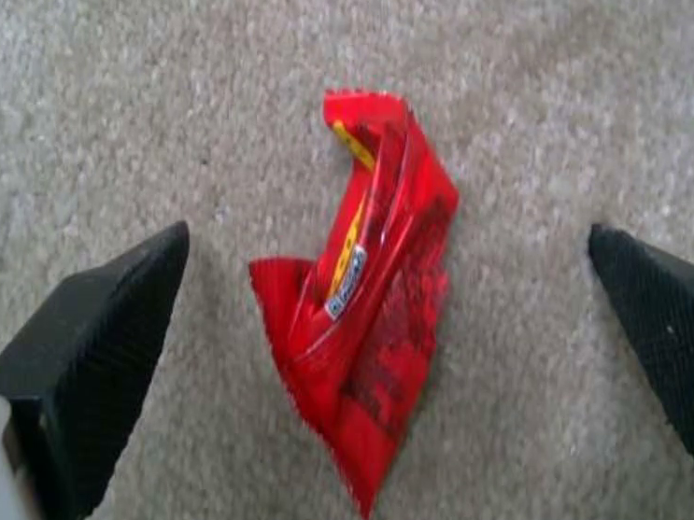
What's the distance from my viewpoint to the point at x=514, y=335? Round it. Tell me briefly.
The point at x=514, y=335 has a depth from the camera of 13 centimetres.
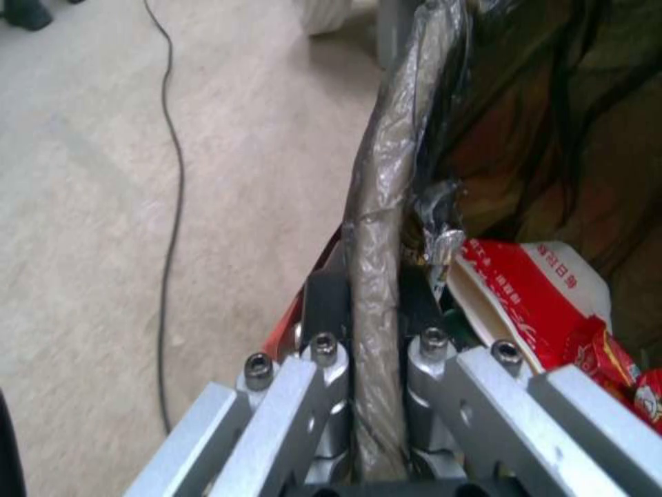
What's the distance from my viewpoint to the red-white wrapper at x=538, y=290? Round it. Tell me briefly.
The red-white wrapper at x=538, y=290 has a depth from the camera of 29 centimetres.
